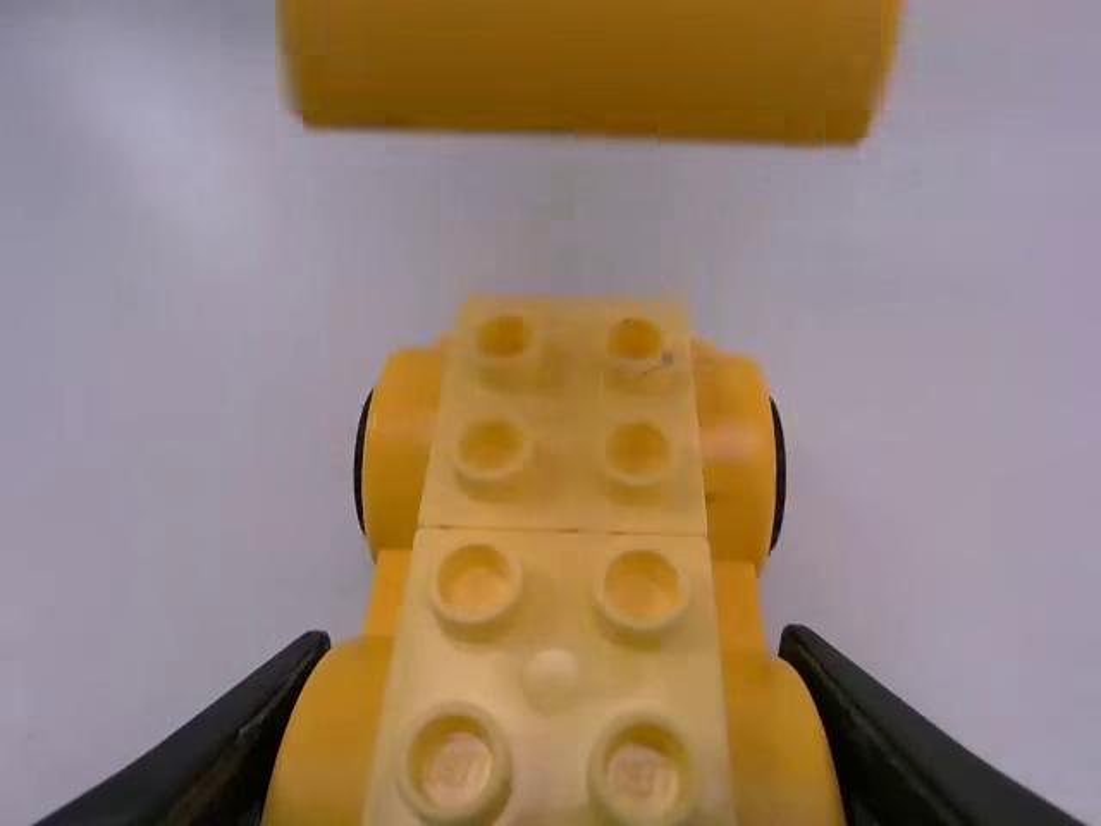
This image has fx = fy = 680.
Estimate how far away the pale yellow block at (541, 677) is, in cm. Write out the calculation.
Physical size: about 3.2 cm
Opposite edges: (391, 677), (719, 677)
Size in the image = 719 - 391 = 328 px
Depth = focal length * physical size / size in the image = 680 * 3.2 / 328 = 6.6 cm
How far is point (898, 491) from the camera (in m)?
0.129
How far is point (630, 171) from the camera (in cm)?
18.9
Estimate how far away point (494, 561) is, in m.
0.072
